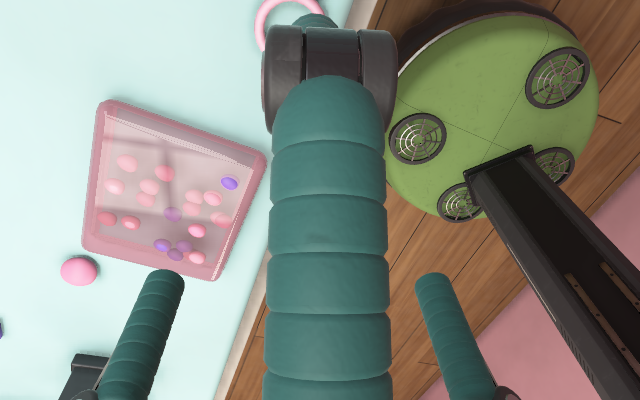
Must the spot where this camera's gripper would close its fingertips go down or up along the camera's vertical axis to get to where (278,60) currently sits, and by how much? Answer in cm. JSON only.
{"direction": "up", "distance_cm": 2.3}

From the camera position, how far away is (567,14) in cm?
100.6

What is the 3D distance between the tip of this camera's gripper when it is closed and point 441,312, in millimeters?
56

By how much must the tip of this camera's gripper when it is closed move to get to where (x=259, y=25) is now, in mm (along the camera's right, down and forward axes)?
(-41, -141, 165)

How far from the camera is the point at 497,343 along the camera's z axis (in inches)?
67.48

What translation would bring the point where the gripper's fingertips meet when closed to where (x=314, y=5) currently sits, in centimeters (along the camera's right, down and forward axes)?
(0.1, -15.3, 15.9)

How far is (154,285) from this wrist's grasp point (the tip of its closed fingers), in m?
0.056

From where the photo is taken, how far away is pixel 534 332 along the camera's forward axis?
154.1 centimetres

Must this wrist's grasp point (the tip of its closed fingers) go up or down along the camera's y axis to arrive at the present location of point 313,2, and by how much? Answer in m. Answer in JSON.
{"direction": "up", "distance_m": 0.155}

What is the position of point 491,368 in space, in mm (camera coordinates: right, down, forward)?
(759, 746, 1713)

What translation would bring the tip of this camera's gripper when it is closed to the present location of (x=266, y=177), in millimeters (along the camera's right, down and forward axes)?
(-48, -30, 256)

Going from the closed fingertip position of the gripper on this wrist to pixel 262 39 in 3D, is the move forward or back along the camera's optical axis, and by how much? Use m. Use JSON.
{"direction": "forward", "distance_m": 0.172}

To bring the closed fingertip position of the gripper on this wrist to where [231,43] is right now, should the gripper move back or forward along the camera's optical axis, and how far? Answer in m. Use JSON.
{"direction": "forward", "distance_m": 0.180}

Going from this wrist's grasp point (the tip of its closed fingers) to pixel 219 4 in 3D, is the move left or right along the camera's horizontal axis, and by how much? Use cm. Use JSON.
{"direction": "left", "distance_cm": 7.1}

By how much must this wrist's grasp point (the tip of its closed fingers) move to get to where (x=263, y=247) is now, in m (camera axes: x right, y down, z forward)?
(-0.060, 0.048, 0.317)

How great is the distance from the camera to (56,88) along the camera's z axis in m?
0.326

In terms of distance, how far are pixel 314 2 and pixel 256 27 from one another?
48 mm

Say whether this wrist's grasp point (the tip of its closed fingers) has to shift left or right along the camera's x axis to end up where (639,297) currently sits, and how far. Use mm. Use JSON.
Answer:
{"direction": "right", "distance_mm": 505}
